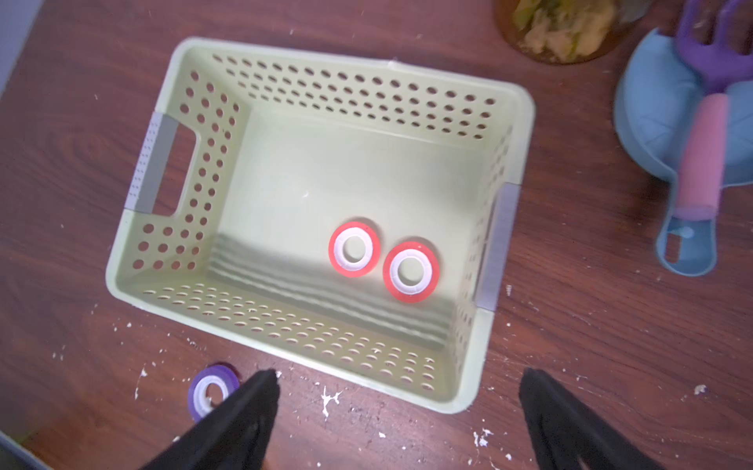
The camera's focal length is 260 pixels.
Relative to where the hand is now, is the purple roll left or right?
left
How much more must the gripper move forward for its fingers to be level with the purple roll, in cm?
roughly 12.2 cm
